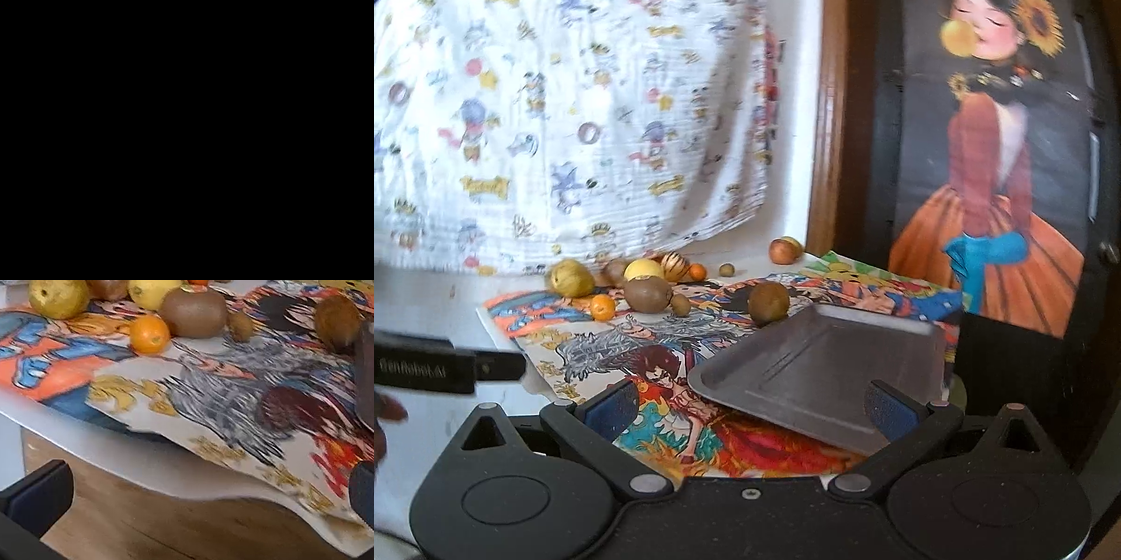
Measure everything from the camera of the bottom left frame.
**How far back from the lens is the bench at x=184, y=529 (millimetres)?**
~385 millimetres

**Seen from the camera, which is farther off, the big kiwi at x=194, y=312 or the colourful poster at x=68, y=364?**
The big kiwi

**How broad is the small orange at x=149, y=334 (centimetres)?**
~3.3 centimetres

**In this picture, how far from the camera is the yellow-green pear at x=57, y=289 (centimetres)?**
~35.4 centimetres

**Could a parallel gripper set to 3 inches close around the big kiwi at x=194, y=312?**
Yes

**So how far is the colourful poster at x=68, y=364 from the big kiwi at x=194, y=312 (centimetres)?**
~12.7 centimetres

